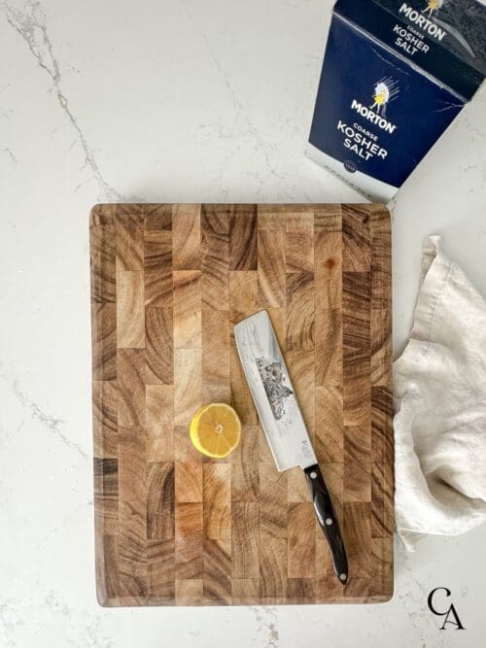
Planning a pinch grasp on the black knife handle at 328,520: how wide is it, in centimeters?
roughly 2.1 centimeters
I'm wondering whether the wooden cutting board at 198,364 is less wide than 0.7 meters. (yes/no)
yes
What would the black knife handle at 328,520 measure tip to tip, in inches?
roughly 5.5 inches
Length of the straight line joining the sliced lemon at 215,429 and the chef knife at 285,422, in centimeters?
roughly 8.5 centimeters
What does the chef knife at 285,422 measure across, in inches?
roughly 1.8 inches
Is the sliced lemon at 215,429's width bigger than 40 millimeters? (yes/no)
yes
